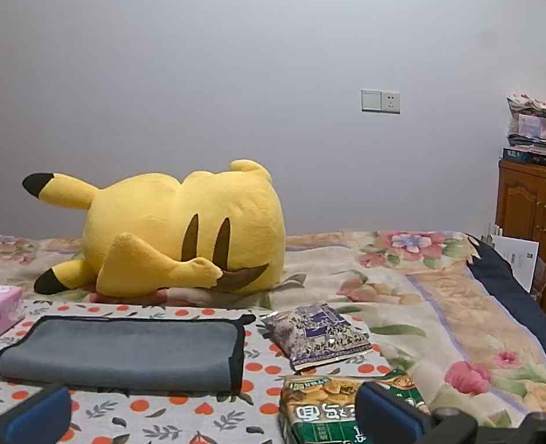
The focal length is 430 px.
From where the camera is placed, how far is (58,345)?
499mm

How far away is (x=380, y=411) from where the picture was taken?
106mm

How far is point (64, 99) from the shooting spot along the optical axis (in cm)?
176.3

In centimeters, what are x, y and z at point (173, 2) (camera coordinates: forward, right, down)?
(169.8, -40.0, -98.8)

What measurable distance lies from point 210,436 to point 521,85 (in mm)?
2086

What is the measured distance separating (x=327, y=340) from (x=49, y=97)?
179.6cm

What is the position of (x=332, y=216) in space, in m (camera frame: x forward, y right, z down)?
(1.892, 0.261, -0.029)

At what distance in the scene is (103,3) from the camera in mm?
1682

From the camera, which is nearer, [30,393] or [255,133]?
[30,393]

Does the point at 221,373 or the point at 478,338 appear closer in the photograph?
the point at 221,373

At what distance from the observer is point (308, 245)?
3.510 feet

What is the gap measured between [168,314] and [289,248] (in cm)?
46.2

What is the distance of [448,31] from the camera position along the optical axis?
173.5 cm

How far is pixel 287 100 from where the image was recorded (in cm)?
179.5

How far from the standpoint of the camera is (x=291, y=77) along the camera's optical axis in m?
1.776

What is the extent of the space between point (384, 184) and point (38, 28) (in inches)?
69.01

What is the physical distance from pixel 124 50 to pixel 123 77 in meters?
0.126

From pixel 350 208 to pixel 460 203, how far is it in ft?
1.768

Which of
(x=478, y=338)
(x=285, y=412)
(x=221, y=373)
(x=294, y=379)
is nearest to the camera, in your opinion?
(x=285, y=412)

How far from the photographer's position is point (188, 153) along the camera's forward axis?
1.830 metres

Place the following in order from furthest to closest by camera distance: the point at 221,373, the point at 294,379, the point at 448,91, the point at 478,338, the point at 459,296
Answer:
1. the point at 448,91
2. the point at 459,296
3. the point at 478,338
4. the point at 221,373
5. the point at 294,379

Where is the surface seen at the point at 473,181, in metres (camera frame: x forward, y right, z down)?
(1.862, 0.940, -0.211)

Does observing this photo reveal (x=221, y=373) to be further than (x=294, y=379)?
Yes
